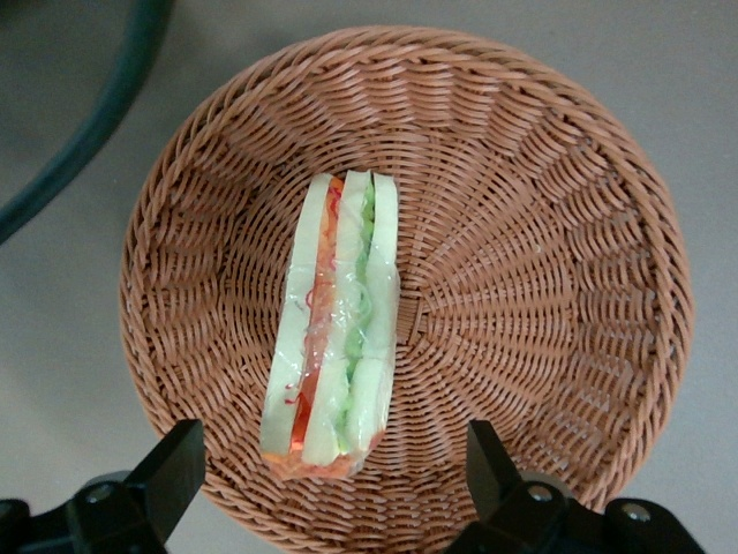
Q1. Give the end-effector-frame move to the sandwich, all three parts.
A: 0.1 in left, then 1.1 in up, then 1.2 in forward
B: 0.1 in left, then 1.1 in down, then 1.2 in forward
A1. A

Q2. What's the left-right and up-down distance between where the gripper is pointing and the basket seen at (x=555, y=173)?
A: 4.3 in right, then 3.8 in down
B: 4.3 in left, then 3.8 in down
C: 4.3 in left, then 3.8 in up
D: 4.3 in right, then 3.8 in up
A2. D

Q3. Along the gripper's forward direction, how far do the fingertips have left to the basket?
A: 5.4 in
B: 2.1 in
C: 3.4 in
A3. C

